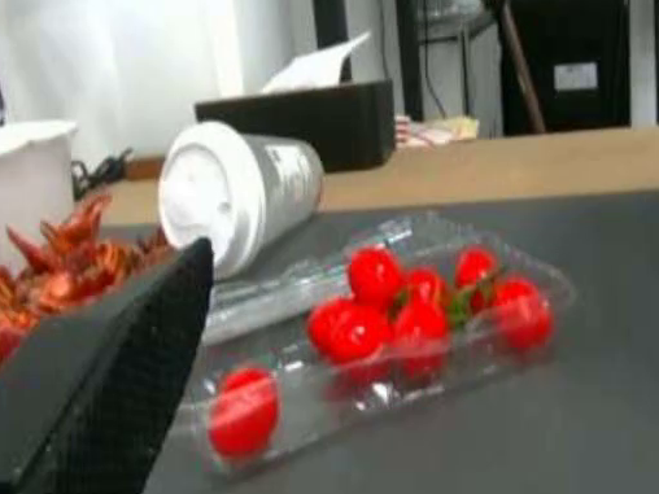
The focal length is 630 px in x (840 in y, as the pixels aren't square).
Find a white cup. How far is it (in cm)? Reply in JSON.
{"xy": [234, 189], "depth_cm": 45.5}
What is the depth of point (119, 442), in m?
0.09
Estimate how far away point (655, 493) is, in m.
0.24
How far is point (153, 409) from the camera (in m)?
0.10
